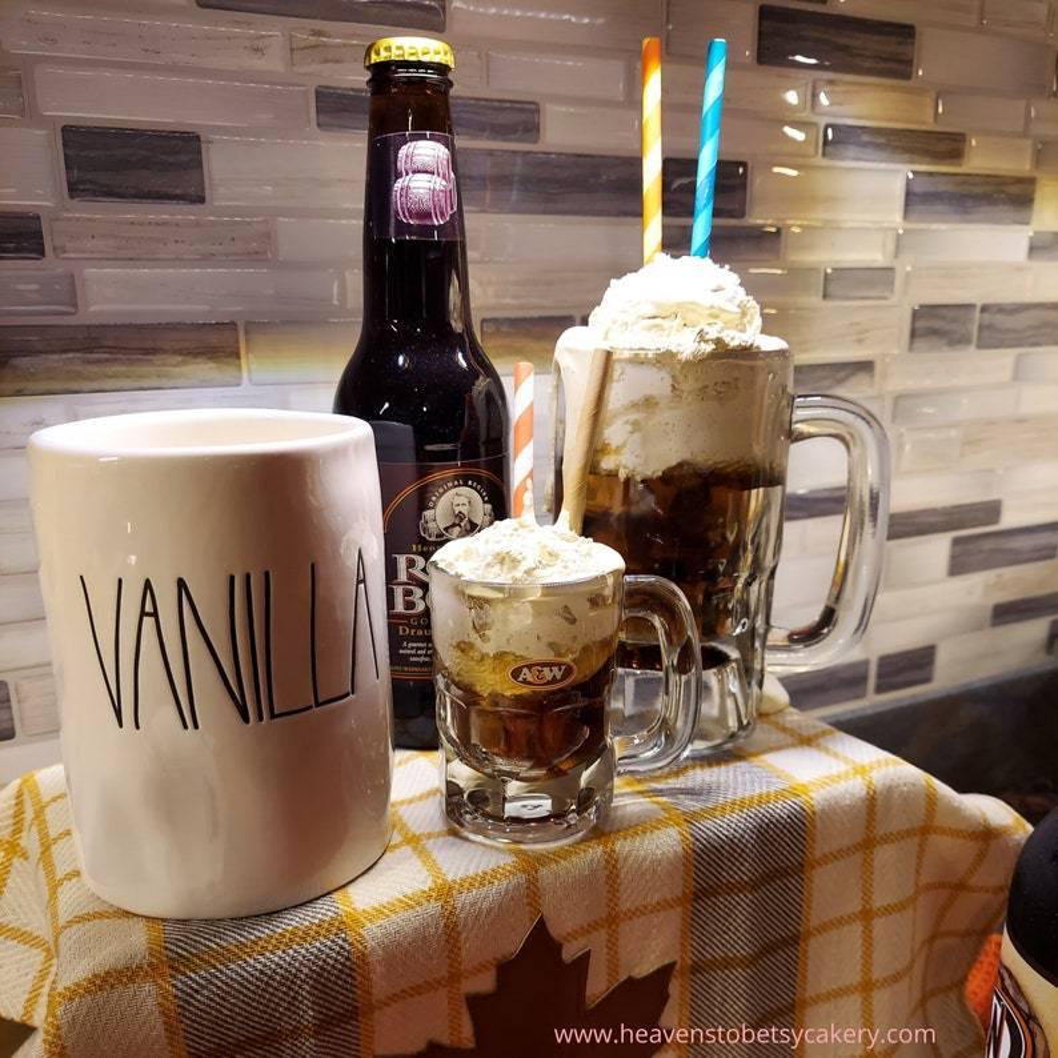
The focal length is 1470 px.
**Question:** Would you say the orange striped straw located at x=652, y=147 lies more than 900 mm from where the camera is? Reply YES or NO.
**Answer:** NO

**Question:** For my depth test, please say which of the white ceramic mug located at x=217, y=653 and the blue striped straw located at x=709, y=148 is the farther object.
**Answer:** the blue striped straw

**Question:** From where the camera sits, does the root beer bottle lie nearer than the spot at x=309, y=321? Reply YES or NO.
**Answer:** YES

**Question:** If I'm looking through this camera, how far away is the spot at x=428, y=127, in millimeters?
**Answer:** 486 mm

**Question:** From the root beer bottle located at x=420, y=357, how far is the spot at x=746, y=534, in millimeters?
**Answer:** 127 mm

